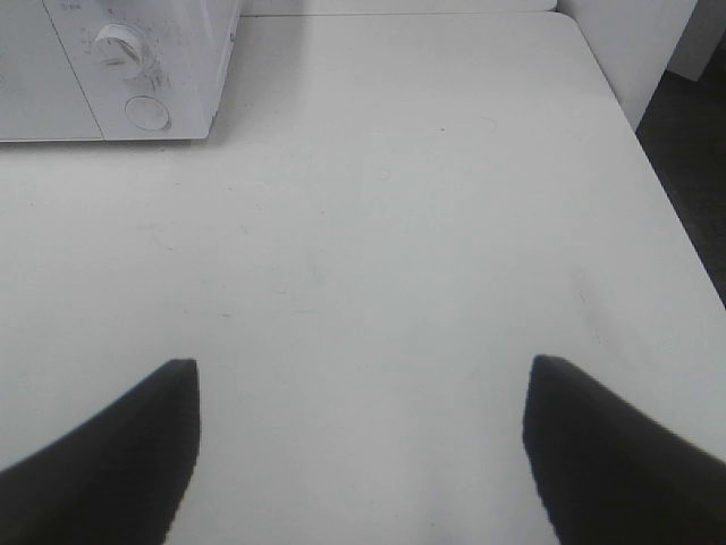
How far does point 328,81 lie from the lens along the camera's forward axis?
60.7 cm

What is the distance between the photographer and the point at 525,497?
337mm

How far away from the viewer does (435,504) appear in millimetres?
334

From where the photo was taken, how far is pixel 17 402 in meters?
0.376

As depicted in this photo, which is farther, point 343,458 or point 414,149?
point 414,149

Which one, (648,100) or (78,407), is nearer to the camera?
(78,407)

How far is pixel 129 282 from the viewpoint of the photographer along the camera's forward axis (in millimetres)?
437

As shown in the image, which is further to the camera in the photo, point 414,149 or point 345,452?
point 414,149

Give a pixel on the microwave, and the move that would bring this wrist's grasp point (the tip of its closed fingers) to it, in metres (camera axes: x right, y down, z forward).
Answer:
(115, 63), offset (-0.189, -0.175, 0.317)

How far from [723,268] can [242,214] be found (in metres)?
1.212

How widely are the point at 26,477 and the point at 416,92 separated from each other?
1.850 ft

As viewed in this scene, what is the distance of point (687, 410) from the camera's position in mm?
372

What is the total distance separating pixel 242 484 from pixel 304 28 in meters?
0.520

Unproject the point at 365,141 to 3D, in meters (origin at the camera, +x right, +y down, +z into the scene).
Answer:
(0.003, -0.105, 0.543)

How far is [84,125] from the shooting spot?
1.652ft

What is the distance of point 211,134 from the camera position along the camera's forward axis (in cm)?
54.9

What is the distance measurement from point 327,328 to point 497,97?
32.5 centimetres

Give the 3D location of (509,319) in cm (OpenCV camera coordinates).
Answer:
(10.8, 5.0, 41.5)
